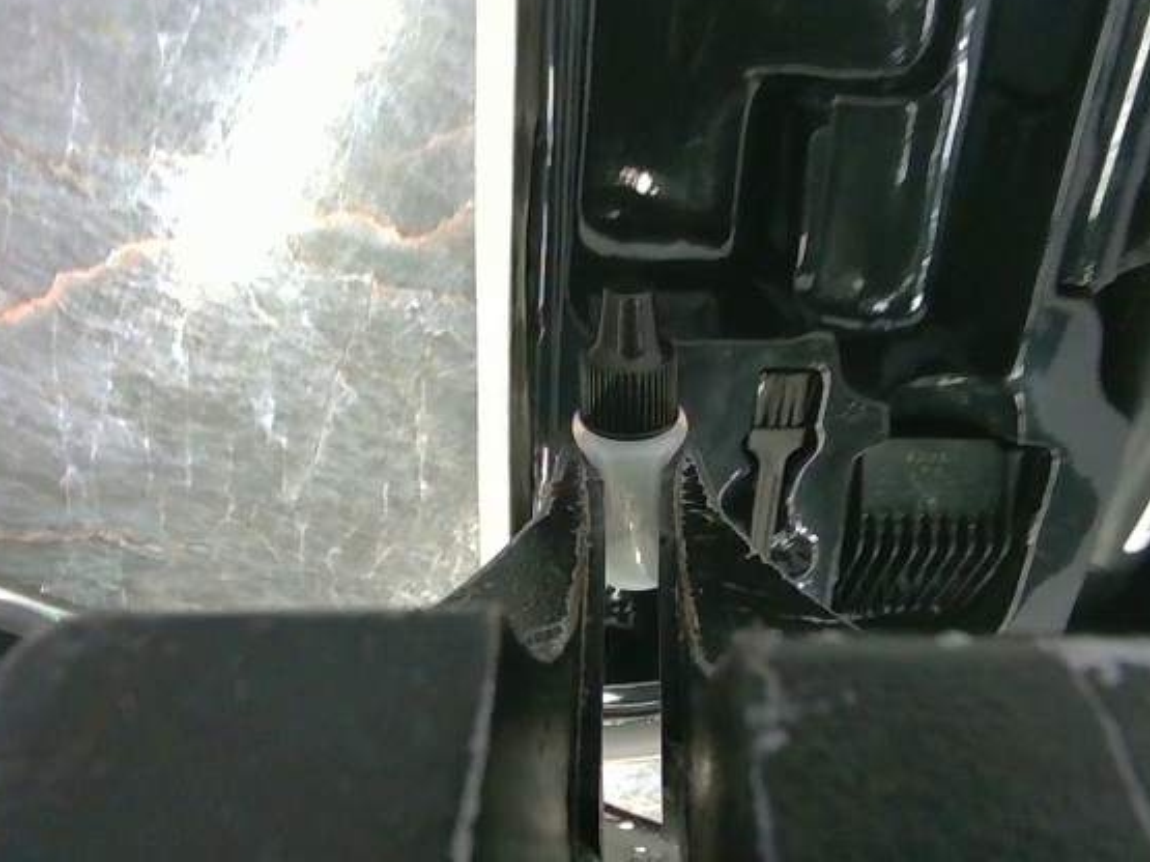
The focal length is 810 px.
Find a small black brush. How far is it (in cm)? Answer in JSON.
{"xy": [786, 394], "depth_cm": 17.0}
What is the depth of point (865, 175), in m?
0.192
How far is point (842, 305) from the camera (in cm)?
20.0
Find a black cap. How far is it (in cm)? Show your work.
Position in the image: (628, 369)
Edges: (628, 291), (628, 438)
Apparent size = 438 - 291 = 147 px
True size ~ 2.3 cm
Depth = focal length * true size / apparent size = 810 * 2.3 / 147 = 12.7 cm
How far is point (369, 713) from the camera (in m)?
0.034
